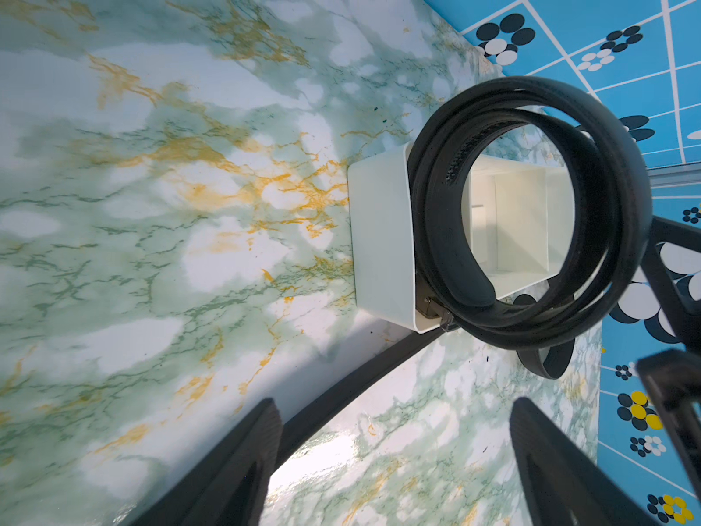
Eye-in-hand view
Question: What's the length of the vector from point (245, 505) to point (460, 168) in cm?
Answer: 18.9

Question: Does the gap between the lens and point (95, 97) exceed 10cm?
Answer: yes

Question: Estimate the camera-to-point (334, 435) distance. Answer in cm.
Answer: 24.4

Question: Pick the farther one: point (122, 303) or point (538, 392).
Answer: point (538, 392)

